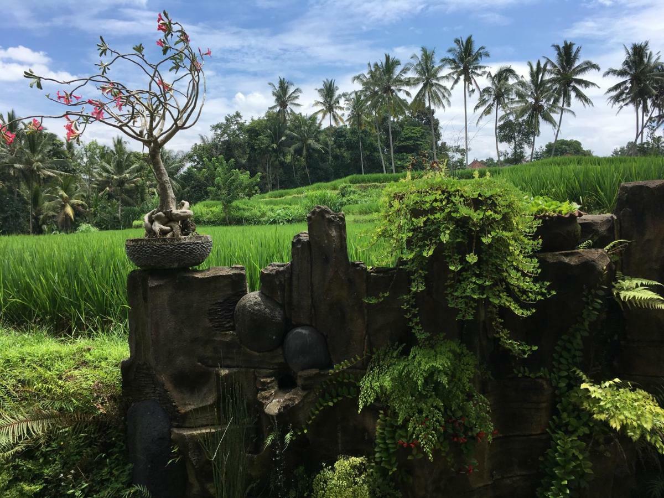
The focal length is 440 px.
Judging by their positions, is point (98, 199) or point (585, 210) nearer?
point (585, 210)

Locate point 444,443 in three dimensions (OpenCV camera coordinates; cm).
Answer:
(55, 95, 215)

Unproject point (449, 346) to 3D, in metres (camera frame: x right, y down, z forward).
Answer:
(0.60, 0.50, 2.27)

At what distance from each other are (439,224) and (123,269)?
3510 millimetres

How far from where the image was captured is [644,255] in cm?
265

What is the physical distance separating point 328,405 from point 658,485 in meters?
2.03

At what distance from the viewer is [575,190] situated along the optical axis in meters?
4.89

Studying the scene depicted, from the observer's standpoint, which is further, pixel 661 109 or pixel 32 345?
pixel 661 109

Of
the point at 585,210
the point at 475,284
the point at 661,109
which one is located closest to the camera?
the point at 475,284

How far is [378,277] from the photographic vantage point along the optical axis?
2.46 m

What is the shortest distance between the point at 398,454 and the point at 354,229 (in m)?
4.08

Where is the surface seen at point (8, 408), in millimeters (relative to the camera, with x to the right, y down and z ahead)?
(-2211, 1089, 3008)

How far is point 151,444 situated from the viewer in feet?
8.50

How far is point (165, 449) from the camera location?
103 inches

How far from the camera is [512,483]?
2.43m

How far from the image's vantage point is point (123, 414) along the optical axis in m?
2.96

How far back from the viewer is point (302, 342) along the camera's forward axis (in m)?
2.49

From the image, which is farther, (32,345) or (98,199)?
(98,199)

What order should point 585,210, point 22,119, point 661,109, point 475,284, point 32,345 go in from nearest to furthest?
point 475,284 < point 22,119 < point 32,345 < point 585,210 < point 661,109

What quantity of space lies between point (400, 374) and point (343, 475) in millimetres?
616

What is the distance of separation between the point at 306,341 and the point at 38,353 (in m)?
2.45

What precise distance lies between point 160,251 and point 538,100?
29.5 m

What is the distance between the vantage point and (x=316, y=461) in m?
2.53
